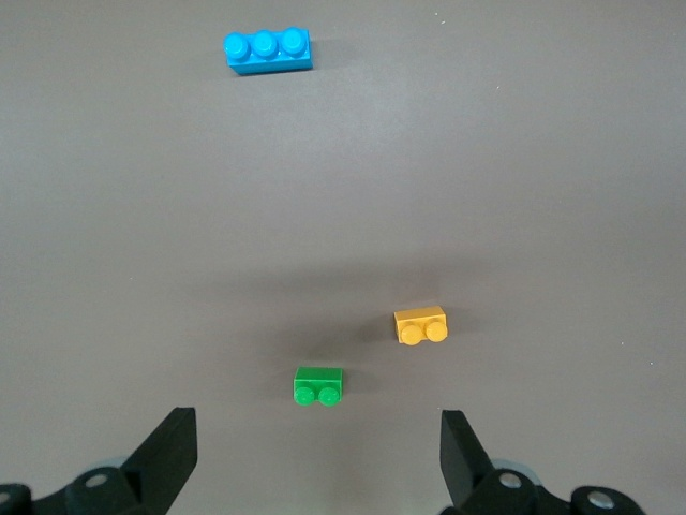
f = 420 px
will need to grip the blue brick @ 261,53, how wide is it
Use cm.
approx. 4.8 cm
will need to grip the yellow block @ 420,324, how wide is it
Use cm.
approx. 4.4 cm
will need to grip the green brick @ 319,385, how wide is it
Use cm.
approx. 4.1 cm
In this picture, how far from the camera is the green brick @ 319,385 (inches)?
approx. 21.4 in
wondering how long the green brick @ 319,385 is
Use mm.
approx. 63 mm
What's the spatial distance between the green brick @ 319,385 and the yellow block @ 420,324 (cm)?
approx. 15.4 cm
